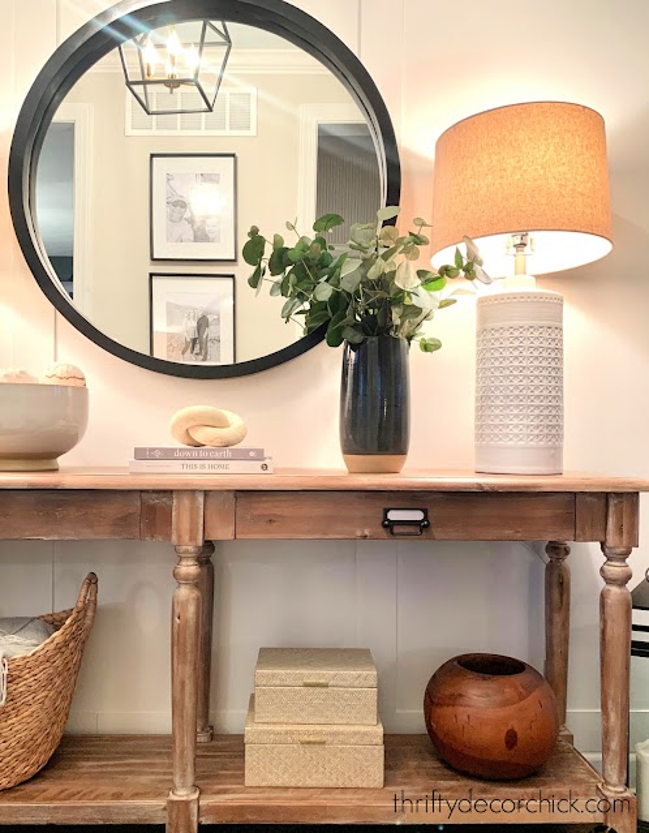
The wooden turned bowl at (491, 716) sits 2.04 m from the camera.
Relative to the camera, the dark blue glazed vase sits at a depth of 2.10 m.
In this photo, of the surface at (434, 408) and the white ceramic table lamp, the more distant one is the surface at (434, 408).
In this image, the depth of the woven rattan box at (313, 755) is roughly 2.07 m.
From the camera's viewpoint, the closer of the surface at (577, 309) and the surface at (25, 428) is the surface at (25, 428).
